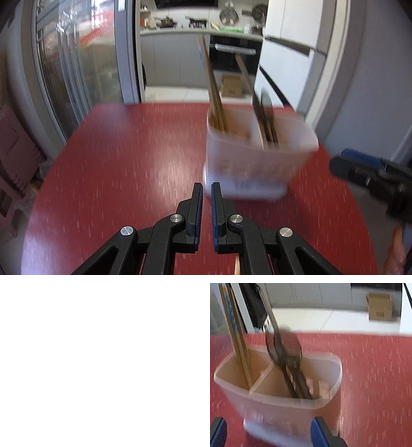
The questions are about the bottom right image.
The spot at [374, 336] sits 48 centimetres from the camera.
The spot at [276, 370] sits 23 centimetres from the camera.
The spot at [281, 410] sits 18 centimetres from the camera.
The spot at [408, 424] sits 27 centimetres from the camera.
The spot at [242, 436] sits 28 centimetres from the camera.
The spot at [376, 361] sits 40 centimetres from the camera.
